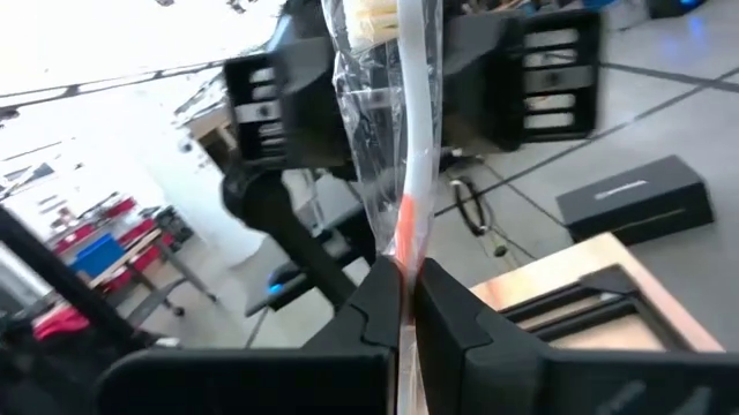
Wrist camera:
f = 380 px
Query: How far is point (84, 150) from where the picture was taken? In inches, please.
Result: Its depth is about 172.6 inches.
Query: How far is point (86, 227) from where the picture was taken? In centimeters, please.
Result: Point (86, 227) sits about 430.6 centimeters away.
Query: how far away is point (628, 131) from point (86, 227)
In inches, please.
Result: It comes to 212.8 inches.
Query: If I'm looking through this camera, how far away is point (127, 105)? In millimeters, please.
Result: Estimated at 4054 millimeters.
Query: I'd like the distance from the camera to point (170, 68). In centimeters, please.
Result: Roughly 431.5 centimeters.
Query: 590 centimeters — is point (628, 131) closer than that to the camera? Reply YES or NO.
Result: YES
